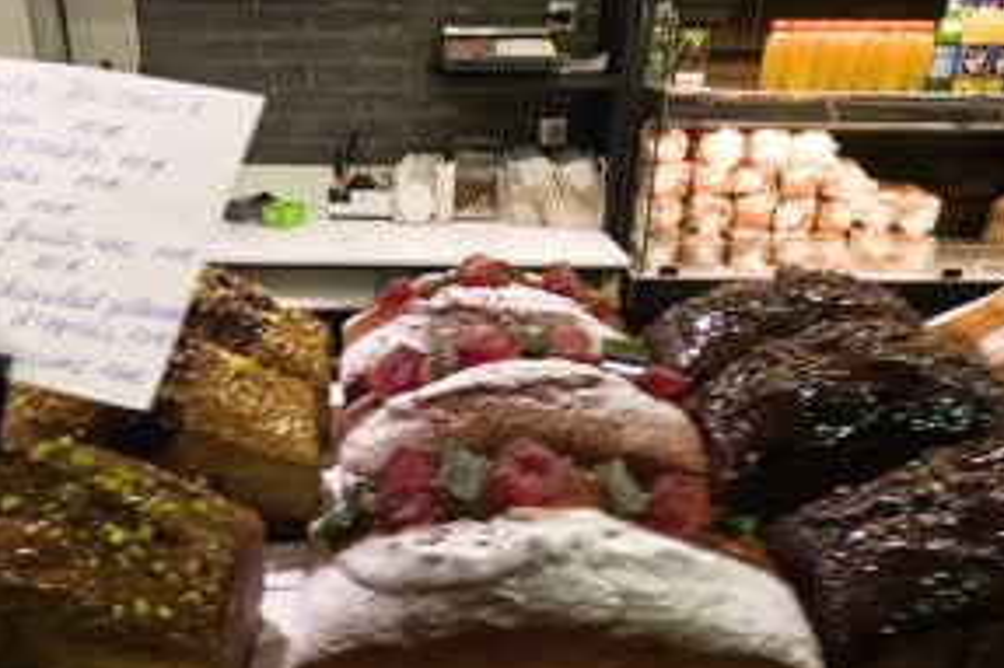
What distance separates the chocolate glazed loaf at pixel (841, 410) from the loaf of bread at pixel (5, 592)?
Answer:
0.371 meters
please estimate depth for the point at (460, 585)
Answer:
0.445 meters
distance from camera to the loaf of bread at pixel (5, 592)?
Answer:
0.440 meters
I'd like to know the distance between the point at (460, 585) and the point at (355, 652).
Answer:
0.047 meters
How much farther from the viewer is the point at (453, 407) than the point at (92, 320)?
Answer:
0.127 meters
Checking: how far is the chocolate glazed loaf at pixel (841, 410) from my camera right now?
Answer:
0.545 meters
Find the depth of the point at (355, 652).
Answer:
0.448 meters
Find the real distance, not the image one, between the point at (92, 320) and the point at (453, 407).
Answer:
0.187 meters
